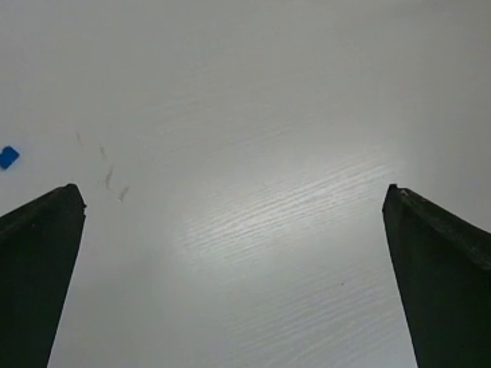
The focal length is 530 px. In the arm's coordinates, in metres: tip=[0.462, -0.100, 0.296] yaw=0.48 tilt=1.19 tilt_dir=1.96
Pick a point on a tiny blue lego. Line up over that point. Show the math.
Tiny blue lego: pixel (10, 155)
Going straight down, the gripper lands at: (162, 265)
Offset right in the image ≈ -0.119 m
Offset up in the image ≈ 0.080 m
Image right, in the arm's axes = (cos(yaw), sin(yaw)) = (cos(0.48), sin(0.48)) = (0.887, 0.462)
Image up, in the arm's axes = (-sin(yaw), cos(yaw)) = (-0.462, 0.887)
Move = offset right · image right + offset up · image up = -0.119 · (0.887, 0.462) + 0.080 · (-0.462, 0.887) = (-0.143, 0.016) m
Goal = tip + move = (0.462, -0.100) + (-0.143, 0.016) = (0.319, -0.084) m
Length of the move = √((-0.143)² + 0.016²) = 0.144 m
Lined up before the move (within 0.02 m)? 0.144 ≥ 0.02, so no
